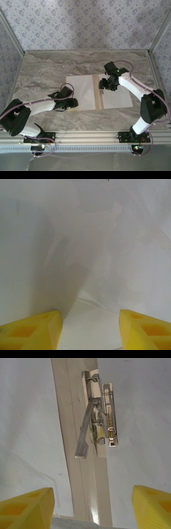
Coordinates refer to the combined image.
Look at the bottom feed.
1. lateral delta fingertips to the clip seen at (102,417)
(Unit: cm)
right 1.2
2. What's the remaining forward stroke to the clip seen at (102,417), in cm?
9.8
